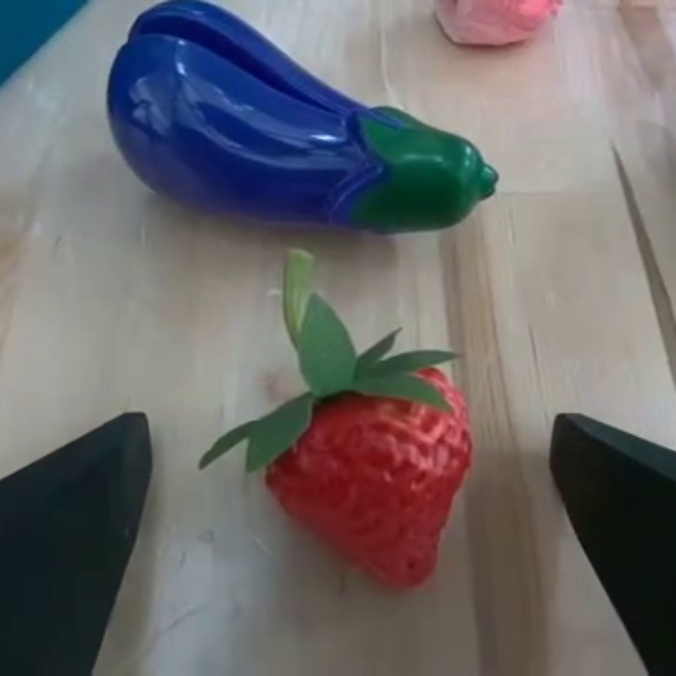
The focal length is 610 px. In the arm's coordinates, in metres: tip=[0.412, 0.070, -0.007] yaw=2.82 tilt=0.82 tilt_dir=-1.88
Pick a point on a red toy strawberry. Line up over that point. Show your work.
Red toy strawberry: at (370, 460)
Going straight down, the gripper lands at: (369, 439)
Gap right in the image ≈ -0.002 m
Gap up in the image ≈ -0.009 m
Image right, in the arm's axes = (cos(yaw), sin(yaw)) = (cos(2.82), sin(2.82)) = (-0.949, 0.316)
Image up, in the arm's axes = (-sin(yaw), cos(yaw)) = (-0.316, -0.949)
Move = gap right × image right + gap up × image up = -0.002 × (-0.949, 0.316) + (-0.009) × (-0.316, -0.949) = (0.005, 0.008) m
Target = tip + move = (0.412, 0.070) + (0.005, 0.008) = (0.417, 0.078) m
Distance to move = √(0.005² + 0.008²) = 0.009 m
Already lined up (within 0.02 m)? 0.009 < 0.02, so yes
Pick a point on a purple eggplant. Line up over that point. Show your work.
Purple eggplant: at (276, 141)
Going straight down, the gripper lands at: (369, 439)
Gap right in the image ≈ -0.017 m
Gap up in the image ≈ 0.047 m
Image right, in the arm's axes = (cos(yaw), sin(yaw)) = (cos(2.82), sin(2.82)) = (-0.949, 0.316)
Image up, in the arm's axes = (-sin(yaw), cos(yaw)) = (-0.316, -0.949)
Move = gap right × image right + gap up × image up = -0.017 × (-0.949, 0.316) + 0.047 × (-0.316, -0.949) = (0.001, -0.050) m
Target = tip + move = (0.412, 0.070) + (0.001, -0.050) = (0.413, 0.020) m
Distance to move = √(0.001² + (-0.050)²) = 0.050 m
Already lined up (within 0.02 m)? 0.050 ≥ 0.02, so no
